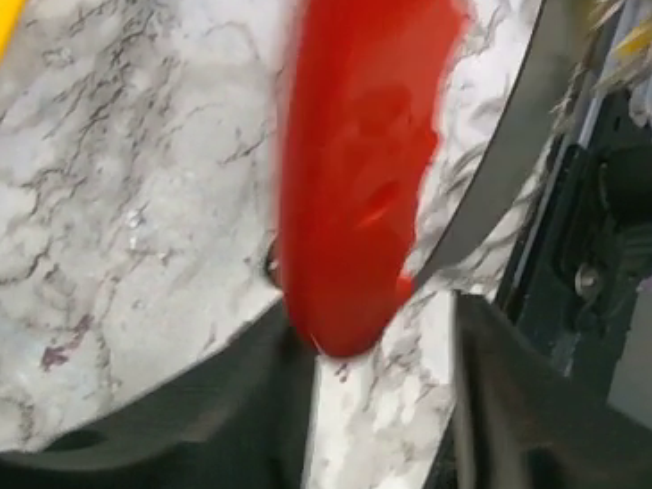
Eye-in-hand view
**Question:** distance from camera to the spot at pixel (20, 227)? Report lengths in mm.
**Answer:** 271 mm

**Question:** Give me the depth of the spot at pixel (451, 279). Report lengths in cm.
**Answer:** 41.9 cm

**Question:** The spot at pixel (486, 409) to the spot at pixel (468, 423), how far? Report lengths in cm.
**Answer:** 3.3 cm

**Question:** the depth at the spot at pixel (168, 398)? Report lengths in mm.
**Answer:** 91 mm

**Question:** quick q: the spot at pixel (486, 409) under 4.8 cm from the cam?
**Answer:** no

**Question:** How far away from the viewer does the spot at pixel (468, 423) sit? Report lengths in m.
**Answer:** 0.125 m

